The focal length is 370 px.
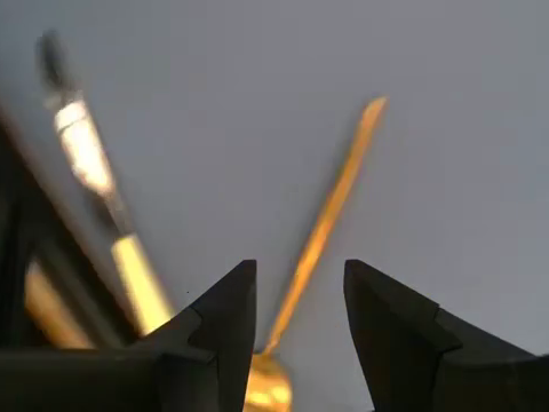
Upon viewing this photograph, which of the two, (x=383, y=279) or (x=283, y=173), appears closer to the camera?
(x=383, y=279)

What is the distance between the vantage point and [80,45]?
0.169 m

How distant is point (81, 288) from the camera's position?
0.615 feet

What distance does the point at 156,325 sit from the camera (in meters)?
0.213

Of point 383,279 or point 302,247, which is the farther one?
point 302,247

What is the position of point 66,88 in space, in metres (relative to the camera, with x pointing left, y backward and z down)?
(0.100, -0.174, -0.056)

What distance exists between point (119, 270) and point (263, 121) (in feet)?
0.372

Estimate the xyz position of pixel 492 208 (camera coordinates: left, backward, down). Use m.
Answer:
(-0.119, -0.203, 0.002)

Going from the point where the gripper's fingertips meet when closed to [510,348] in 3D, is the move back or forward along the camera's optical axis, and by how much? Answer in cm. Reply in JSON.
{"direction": "back", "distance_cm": 5.0}

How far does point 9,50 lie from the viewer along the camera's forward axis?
0.168m

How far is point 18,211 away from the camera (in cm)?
17.3

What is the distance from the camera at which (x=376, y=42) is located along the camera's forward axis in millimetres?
175

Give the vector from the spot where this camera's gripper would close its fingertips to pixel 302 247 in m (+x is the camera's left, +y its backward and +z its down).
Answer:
(-0.008, -0.095, 0.003)

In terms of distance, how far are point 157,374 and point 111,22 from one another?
17.7cm

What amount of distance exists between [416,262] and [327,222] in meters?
0.058

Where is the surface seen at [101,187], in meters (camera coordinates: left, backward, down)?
(0.090, -0.189, -0.010)

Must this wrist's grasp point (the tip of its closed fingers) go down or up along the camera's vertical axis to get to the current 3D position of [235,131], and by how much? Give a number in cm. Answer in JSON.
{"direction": "up", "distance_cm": 5.7}

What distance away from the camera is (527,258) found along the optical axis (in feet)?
0.701

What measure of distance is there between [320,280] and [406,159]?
0.081 m

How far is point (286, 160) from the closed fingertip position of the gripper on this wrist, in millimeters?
91

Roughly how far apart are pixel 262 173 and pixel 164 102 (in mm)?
59

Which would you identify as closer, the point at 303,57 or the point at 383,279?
the point at 383,279

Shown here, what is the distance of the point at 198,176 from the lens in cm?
19.0

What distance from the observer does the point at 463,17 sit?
17.4cm

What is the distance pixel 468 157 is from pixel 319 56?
0.093 metres
